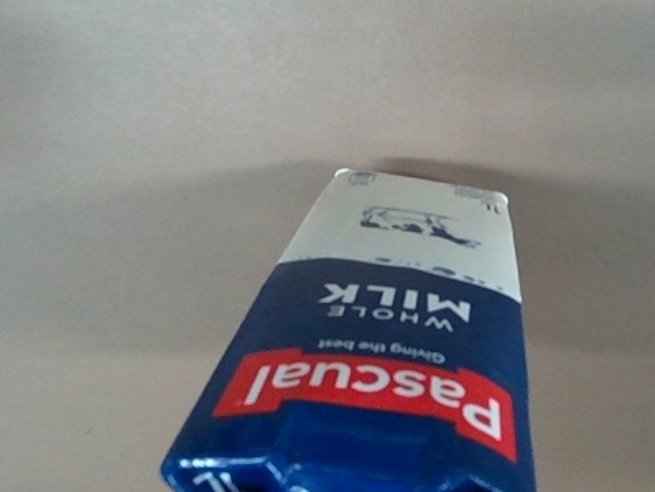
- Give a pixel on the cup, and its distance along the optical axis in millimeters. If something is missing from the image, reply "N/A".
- N/A
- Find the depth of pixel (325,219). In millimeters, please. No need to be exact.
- 189 millimetres
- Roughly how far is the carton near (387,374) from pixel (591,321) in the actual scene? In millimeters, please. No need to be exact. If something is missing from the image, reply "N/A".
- 230 millimetres
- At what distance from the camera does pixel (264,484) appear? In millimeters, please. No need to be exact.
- 110 millimetres
